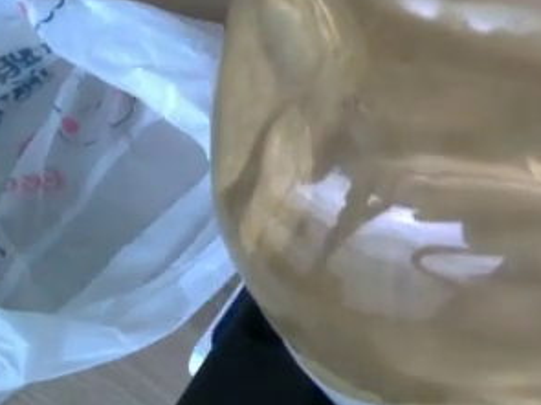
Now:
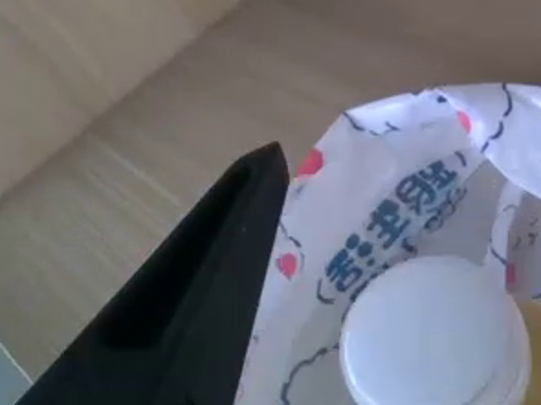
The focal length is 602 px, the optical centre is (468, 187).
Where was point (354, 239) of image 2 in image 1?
out of view
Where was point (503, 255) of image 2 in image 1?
[67, 112]
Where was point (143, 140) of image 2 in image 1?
out of view
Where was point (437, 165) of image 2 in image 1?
[26, 52]
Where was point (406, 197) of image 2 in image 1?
out of view
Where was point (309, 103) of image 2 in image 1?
out of view
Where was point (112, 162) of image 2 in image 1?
out of view
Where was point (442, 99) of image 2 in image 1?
out of view
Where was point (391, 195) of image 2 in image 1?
out of view
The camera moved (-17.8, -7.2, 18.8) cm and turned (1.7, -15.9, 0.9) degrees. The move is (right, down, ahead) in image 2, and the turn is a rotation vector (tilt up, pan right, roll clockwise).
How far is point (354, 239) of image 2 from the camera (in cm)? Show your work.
In image 1: out of view, so can't triangulate
Depth by eye ≈ 30.7 cm
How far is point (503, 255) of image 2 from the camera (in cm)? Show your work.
In image 1: (67, 112)
Lens distortion: small
Corrected for the turn = (67, 112) rotated by (-1.7, 15.9, -0.9) degrees = (275, 143)
Disparity in x = 275 - 503 = -228 px
Pixels from centre = 275 - 468 = -193 px
Depth = (focal length * move right - pixels from centre * move ahead) / disparity = (602 * (-17.8) - (-193) * 18.8) / (-228) = (-10715.6 - (-3628.4)) / (-228) = -7087.2 / (-228) = 31.1 cm
